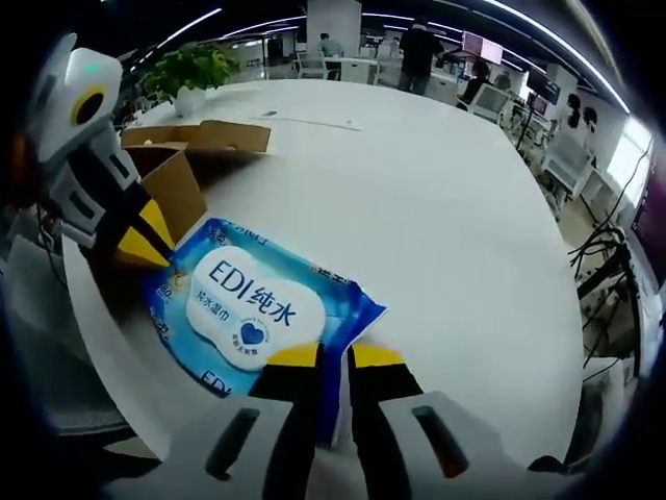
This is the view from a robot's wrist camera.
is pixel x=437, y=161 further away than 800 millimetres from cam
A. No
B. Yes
A. No

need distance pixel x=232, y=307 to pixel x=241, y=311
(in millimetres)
8 millimetres

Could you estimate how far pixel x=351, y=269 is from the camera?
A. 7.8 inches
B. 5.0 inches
A. 7.8 inches

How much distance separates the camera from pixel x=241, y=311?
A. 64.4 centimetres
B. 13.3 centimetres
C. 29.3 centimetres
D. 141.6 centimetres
B. 13.3 centimetres

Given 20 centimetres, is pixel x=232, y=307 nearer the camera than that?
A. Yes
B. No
A. Yes

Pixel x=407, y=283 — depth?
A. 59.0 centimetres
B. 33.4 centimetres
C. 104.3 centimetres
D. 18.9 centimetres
D. 18.9 centimetres

